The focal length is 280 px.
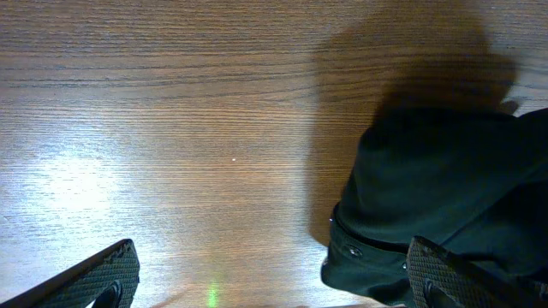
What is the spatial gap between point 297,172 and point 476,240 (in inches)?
5.53

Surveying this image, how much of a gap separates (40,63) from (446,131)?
0.258 metres

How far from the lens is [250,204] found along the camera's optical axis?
10.11 inches

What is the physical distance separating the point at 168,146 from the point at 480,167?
0.693ft

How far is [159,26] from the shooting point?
169mm

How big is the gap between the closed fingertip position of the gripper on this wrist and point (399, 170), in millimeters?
111

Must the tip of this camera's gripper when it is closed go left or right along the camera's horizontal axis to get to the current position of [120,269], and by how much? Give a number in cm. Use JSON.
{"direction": "left", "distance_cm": 4.6}

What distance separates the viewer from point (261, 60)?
0.187 metres

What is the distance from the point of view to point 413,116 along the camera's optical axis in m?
0.194

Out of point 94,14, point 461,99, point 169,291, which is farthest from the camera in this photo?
point 169,291

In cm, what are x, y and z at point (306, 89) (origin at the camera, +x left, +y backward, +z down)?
(-2.4, -20.1, -4.7)

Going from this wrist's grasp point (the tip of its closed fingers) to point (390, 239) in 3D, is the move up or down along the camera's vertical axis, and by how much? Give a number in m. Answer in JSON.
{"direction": "down", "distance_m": 0.025}

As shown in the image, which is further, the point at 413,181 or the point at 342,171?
the point at 342,171

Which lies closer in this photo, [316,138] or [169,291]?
[316,138]

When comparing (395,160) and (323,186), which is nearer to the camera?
(395,160)

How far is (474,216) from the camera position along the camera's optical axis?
178 mm

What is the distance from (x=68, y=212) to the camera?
24.1 cm

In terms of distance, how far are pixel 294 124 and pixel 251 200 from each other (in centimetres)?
8.4

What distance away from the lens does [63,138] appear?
0.666 feet

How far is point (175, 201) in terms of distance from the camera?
0.808 feet

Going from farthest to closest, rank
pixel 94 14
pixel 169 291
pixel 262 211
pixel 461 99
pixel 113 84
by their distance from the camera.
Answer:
pixel 169 291, pixel 262 211, pixel 461 99, pixel 113 84, pixel 94 14

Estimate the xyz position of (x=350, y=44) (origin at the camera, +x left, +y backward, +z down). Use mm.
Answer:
(-51, -187, -75)

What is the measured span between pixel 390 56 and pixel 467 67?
62 millimetres

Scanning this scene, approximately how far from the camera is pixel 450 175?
0.542ft

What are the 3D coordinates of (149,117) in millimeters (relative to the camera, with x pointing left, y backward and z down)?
(91, -201, -27)

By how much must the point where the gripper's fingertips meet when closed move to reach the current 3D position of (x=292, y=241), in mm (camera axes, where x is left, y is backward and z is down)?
(-20, -197, 58)

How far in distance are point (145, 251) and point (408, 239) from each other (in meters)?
0.242
